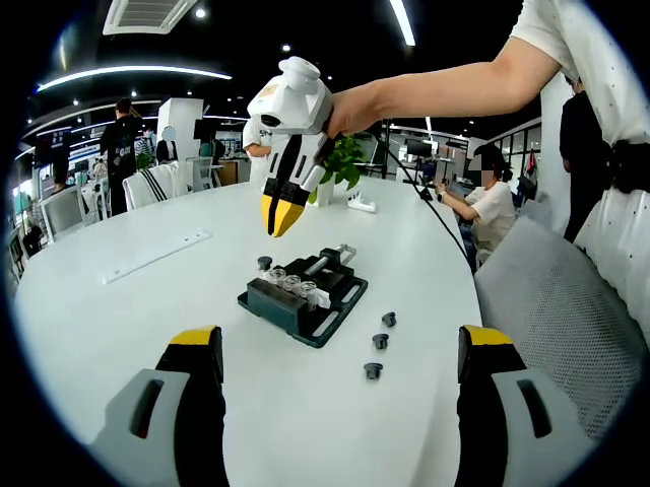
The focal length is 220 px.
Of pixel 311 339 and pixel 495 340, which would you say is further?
pixel 311 339

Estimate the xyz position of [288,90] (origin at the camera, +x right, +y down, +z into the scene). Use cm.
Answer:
(-4.4, -14.1, 16.6)

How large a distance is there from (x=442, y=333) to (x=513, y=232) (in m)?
0.251

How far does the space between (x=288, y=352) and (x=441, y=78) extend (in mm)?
365

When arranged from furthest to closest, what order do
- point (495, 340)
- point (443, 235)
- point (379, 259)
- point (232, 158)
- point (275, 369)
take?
point (232, 158) > point (443, 235) > point (379, 259) > point (275, 369) > point (495, 340)

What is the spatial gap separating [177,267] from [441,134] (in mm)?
5842

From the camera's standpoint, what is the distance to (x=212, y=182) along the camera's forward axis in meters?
2.698

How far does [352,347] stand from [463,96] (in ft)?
1.067

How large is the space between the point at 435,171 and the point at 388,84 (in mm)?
4478

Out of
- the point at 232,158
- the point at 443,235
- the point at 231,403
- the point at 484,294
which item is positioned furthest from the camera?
the point at 232,158

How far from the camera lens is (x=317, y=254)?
43.1cm

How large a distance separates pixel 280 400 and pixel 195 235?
17.88 inches

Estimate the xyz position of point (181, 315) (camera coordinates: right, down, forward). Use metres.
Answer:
(-0.206, 0.103, 0.220)

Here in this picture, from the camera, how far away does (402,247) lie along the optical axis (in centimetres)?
49.4

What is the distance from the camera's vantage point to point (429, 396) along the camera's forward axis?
154mm

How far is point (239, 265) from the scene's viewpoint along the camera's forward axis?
0.360 meters

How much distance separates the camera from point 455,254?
475mm

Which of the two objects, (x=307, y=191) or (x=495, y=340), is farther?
(x=307, y=191)

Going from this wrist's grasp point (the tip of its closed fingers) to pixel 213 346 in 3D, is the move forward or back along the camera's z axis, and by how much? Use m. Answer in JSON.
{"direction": "back", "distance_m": 0.038}

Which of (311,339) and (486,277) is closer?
(311,339)

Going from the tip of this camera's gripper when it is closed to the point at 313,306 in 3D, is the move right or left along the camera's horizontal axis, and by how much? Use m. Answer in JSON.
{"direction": "left", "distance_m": 0.028}

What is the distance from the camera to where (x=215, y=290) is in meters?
0.283

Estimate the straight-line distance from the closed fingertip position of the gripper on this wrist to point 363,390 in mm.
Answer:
103

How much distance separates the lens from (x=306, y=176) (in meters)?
0.227

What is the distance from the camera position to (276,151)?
0.809ft

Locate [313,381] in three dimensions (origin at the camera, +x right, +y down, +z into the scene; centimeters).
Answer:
(-2.0, 13.8, 17.3)

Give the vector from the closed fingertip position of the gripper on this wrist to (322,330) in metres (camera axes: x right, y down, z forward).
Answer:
(-0.018, 0.050, 0.123)
